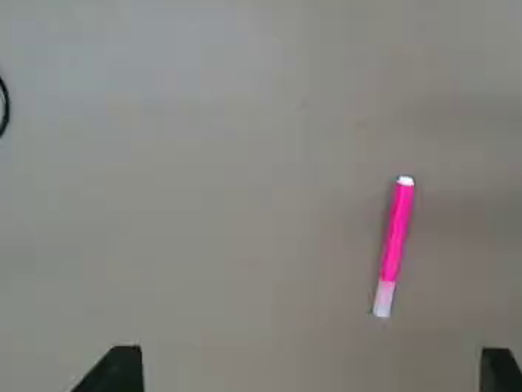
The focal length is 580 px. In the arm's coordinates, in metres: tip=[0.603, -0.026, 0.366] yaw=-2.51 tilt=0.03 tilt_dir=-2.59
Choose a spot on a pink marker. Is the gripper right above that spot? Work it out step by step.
Pink marker: pixel (395, 247)
Going straight down, the gripper lands at: (331, 174)
Error right in the picture ≈ 0.058 m
Error up in the picture ≈ -0.067 m
Picture right, in the arm's axes = (cos(yaw), sin(yaw)) = (cos(-2.51), sin(-2.51)) = (-0.807, -0.590)
Picture up, in the arm's axes = (-sin(yaw), cos(yaw)) = (0.590, -0.807)
Move = error right × picture right + error up × picture up = 0.058 × (-0.807, -0.590) + (-0.067) × (0.590, -0.807) = (-0.086, 0.020) m
New position = tip + move = (0.603, -0.026) + (-0.086, 0.020) = (0.517, -0.006) m
Length of the move = √((-0.086)² + 0.020²) = 0.088 m
Lined up (within 0.02 m)? 0.088 ≥ 0.02, so no
